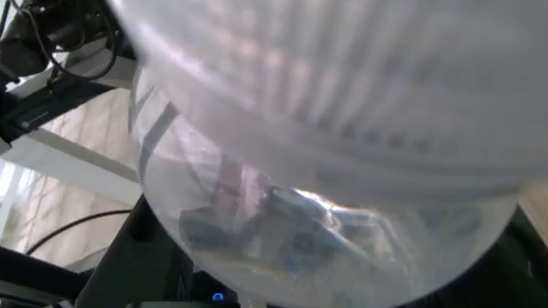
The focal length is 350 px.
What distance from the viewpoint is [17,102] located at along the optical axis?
1.556 ft

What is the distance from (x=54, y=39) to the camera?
42.5 cm

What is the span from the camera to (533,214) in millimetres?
388

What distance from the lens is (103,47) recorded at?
453mm

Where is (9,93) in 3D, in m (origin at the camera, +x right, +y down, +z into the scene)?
(-0.380, -0.087, 0.475)

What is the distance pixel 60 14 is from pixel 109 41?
0.063 metres

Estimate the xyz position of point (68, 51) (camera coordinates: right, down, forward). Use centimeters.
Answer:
(-27.2, -13.6, 44.3)

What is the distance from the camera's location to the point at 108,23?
0.436m

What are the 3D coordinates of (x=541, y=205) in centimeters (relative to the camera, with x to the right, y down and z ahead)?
(28.6, 5.6, 38.8)

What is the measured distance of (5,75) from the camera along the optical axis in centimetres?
44.7

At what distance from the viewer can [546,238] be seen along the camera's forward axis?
0.372m

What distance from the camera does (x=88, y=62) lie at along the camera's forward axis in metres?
0.456

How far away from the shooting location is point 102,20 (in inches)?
17.12
